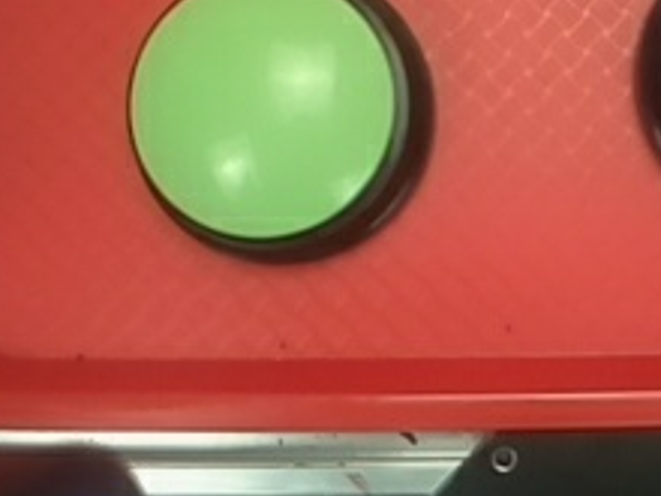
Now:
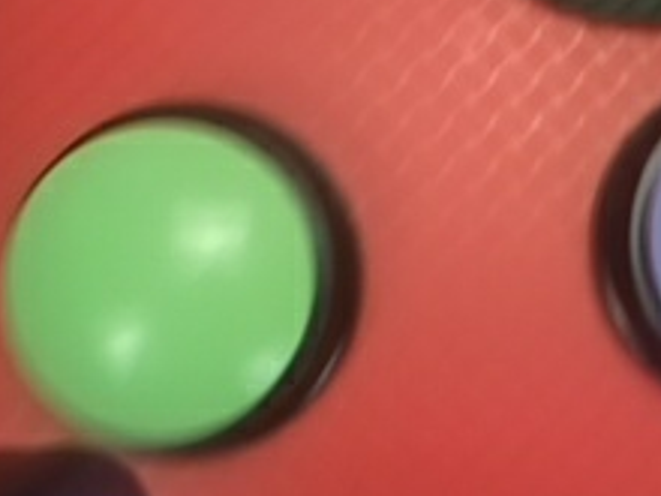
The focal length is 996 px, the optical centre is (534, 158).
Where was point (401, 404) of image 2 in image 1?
[469, 223]
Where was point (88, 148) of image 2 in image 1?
[194, 2]
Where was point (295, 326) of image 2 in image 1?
[377, 150]
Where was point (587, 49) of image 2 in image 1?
out of view
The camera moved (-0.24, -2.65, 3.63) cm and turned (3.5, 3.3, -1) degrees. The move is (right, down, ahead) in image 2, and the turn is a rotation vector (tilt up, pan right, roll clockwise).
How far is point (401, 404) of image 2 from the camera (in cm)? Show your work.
Same point in image 1: (469, 223)
Lens distortion: small
With the camera's turn undone = (469, 223) rotated by (-3.5, -3.3, 1) degrees = (409, 283)
Shift in y = 283 − 404 = -121 px
Pixels from centre = 283 − 158 = 125 px
Depth = (focal length × move down − pixels from centre × move ahead) ÷ shift = (996 × (-2.65) − 125 × 3.63) ÷ (-121) = (-2639.4 − 453.75) ÷ (-121) = -3093.15 ÷ (-121) = 25.6 cm
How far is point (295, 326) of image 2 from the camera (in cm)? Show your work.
Same point in image 1: (377, 150)
Lens distortion: small
With the camera's turn undone = (377, 150) rotated by (-3.5, -3.3, 1) degrees = (317, 208)
Shift in y = 208 − 326 = -118 px
Pixels from centre = 208 − 158 = 50 px
Depth = (focal length × move down − pixels from centre × move ahead) ÷ shift = (996 × (-2.65) − 50 × 3.63) ÷ (-118) = (-2639.4 − 181.5) ÷ (-118) = -2820.9 ÷ (-118) = 23.9 cm
